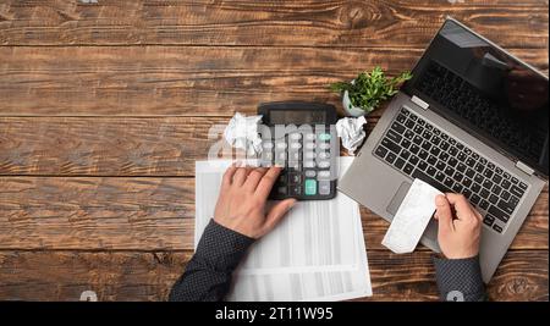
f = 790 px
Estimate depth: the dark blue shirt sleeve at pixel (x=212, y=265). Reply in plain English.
From the viewpoint of this photo, the dark blue shirt sleeve at pixel (x=212, y=265) is 4 ft away.
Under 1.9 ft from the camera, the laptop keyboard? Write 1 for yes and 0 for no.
0
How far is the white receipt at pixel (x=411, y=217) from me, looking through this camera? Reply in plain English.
The range from the camera to the white receipt at pixel (x=411, y=217) is 4 ft.
